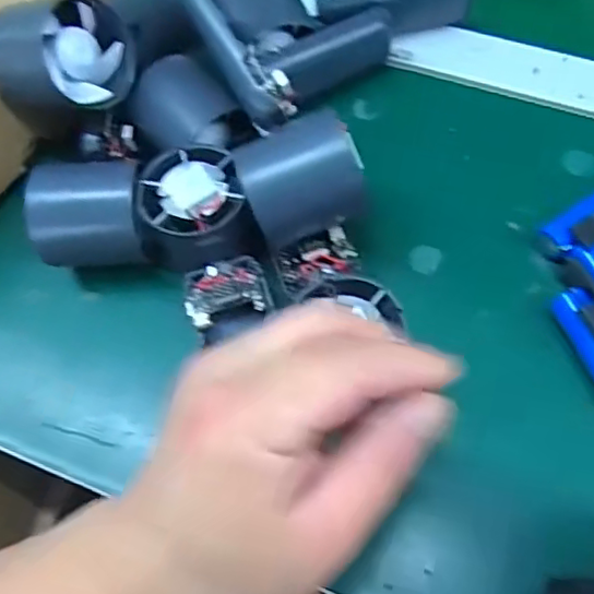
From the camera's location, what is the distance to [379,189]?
375mm

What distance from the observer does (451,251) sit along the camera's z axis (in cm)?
35.5

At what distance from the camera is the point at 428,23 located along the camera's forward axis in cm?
41.2

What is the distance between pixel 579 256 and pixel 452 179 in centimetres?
8.7

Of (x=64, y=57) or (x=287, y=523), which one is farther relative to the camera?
(x=64, y=57)

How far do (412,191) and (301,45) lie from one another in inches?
4.09

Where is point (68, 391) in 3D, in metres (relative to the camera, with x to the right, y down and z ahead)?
(-0.119, 0.050, 0.353)

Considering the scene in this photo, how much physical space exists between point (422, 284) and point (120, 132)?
186 mm

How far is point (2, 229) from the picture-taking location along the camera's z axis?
0.386m

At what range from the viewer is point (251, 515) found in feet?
0.597

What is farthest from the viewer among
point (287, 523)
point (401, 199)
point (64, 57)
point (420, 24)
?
point (420, 24)

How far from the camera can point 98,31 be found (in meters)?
0.353

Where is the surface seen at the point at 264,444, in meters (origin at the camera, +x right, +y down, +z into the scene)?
(-0.009, 0.041, 0.182)

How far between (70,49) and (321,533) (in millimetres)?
270

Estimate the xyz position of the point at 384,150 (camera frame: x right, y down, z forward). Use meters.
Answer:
(0.053, -0.087, 0.391)

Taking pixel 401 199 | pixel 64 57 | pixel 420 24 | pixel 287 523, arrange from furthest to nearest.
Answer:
1. pixel 420 24
2. pixel 401 199
3. pixel 64 57
4. pixel 287 523

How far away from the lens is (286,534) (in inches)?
7.39

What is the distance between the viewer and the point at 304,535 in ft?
0.627

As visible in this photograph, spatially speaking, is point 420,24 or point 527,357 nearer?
point 527,357

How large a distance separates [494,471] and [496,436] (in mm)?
19

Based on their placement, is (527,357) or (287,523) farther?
(527,357)

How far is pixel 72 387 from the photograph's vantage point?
0.353 meters

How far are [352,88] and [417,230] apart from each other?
0.109m
